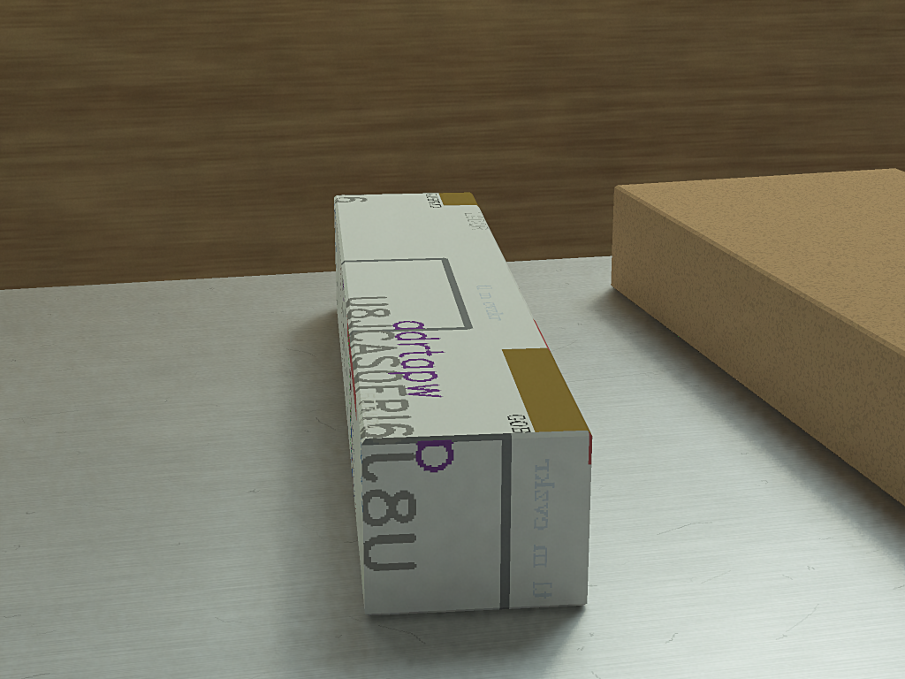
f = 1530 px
(1) distance from the box @ 454,416 to the spot at pixel 841,446? Tell me briefly.
Solution: Estimated: 116 mm.
(2) From the spot at pixel 757,389, how far is the spot at pixel 754,618? Tell me briefly.
Solution: Close to 120 mm.
(3) What distance separates the spot at pixel 575,448 from the camera? Tell me briefly.
Solution: Around 281 mm.
(4) The box @ 454,416 is how far from the camera? Tell me briefly.
Solution: Close to 287 mm.
(5) Distance from camera: which is greater, the spot at pixel 458,425 or the spot at pixel 367,302? Tell me briefly.
Solution: Probably the spot at pixel 367,302.
(6) At what distance from the camera does the spot at pixel 754,618 appear? Tell me briefly.
Solution: Somewhere near 287 mm.
